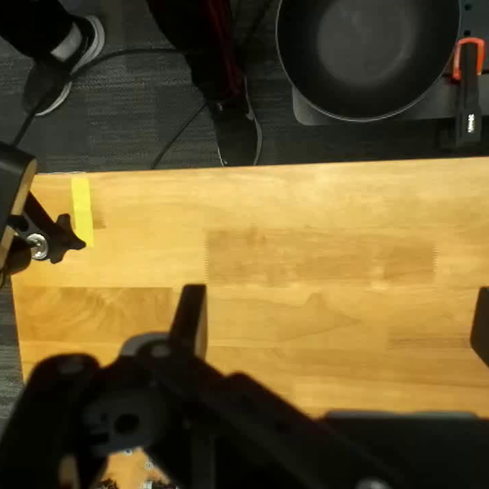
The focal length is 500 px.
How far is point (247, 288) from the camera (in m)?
0.623
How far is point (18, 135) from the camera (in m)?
1.481
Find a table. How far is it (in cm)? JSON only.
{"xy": [316, 204], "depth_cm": 59.0}
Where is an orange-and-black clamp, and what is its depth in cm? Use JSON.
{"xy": [468, 95], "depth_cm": 51.9}
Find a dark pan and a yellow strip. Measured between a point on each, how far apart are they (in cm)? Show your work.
Dark pan: at (369, 47), depth ≈ 55.8 cm
Yellow strip: at (81, 211), depth ≈ 65.5 cm
Gap in the image plane ≈ 39.5 cm
Depth gap = 65.5 - 55.8 = 9.7 cm
Straight-line distance = sqrt(gap in the image plane^2 + depth gap^2) = sqrt(39.5^2 + 9.7^2) = 40.7 cm
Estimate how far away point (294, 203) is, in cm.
59.6
